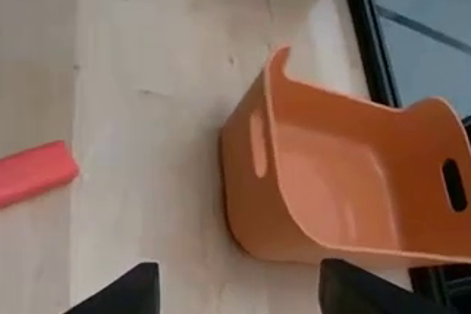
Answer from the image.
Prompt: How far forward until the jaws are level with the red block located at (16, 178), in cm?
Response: Approx. 16 centimeters

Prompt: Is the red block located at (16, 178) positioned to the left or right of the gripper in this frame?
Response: Left

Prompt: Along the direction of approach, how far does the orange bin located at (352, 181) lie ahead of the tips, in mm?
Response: Approx. 302 millimeters

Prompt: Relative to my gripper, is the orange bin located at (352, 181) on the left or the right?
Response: Right

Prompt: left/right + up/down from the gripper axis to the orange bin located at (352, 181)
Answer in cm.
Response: Right: 13 centimeters; down: 8 centimeters

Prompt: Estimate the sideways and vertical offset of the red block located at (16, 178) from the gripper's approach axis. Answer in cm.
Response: Left: 11 centimeters; down: 3 centimeters

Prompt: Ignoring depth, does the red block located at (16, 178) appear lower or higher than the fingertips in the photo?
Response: Higher

